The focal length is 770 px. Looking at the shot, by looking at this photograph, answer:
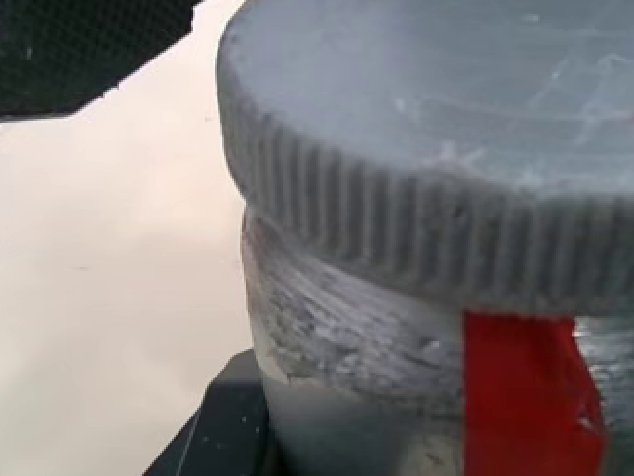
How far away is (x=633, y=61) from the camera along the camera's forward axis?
0.192 feet

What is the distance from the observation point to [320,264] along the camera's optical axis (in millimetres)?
56

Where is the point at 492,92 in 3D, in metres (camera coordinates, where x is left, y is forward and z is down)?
(-0.013, 0.056, -0.011)

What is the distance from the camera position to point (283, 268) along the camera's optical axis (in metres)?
0.06

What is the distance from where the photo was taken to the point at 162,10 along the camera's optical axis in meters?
0.08

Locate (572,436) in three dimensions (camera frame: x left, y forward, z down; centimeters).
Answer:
(-1.8, 5.3, 1.4)

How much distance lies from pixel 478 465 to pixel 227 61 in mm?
36

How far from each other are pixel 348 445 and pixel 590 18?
41 mm

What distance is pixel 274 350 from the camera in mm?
64

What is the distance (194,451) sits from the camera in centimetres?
6.9

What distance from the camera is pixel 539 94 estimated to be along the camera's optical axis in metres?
0.06

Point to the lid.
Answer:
[537,116]

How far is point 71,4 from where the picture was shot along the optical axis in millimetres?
69

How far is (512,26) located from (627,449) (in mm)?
35
